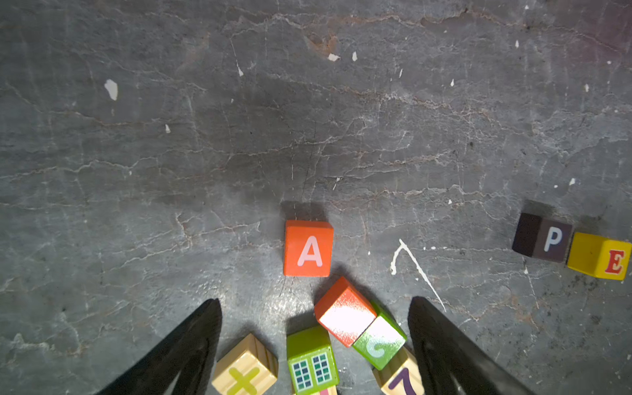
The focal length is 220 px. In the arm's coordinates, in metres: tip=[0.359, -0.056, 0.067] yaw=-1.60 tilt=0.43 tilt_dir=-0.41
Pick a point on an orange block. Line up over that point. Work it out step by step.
Orange block: at (308, 235)
Where the gripper would land: (304, 271)
Gap right in the image ≈ 0.002 m
Gap up in the image ≈ 0.021 m
Image right, in the arm's axes = (cos(yaw), sin(yaw)) = (cos(-1.60), sin(-1.60)) = (-0.029, -1.000)
Image up, in the arm's axes = (-sin(yaw), cos(yaw)) = (1.000, -0.029)
Move = gap right * image right + gap up * image up = 0.002 * (-0.029, -1.000) + 0.021 * (1.000, -0.029) = (0.021, -0.003) m
New position = tip + move = (0.359, -0.056) + (0.021, -0.003) = (0.380, -0.059) m
Distance to move = sqrt(0.021^2 + (-0.003)^2) = 0.021 m
Lined up before moving (within 0.02 m)? 0.021 >= 0.02, so no
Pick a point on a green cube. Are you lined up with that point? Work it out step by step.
Green cube: at (310, 353)
Where the gripper would land: (304, 271)
Gap right in the image ≈ 0.003 m
Gap up in the image ≈ -0.048 m
Image right, in the arm's axes = (cos(yaw), sin(yaw)) = (cos(-1.60), sin(-1.60)) = (-0.029, -1.000)
Image up, in the arm's axes = (-sin(yaw), cos(yaw)) = (1.000, -0.029)
Move = gap right * image right + gap up * image up = 0.003 * (-0.029, -1.000) + (-0.048) * (1.000, -0.029) = (-0.048, -0.002) m
New position = tip + move = (0.359, -0.056) + (-0.048, -0.002) = (0.311, -0.058) m
Distance to move = sqrt((-0.048)^2 + (-0.002)^2) = 0.048 m
Lined up (within 0.02 m)? 0.048 >= 0.02, so no
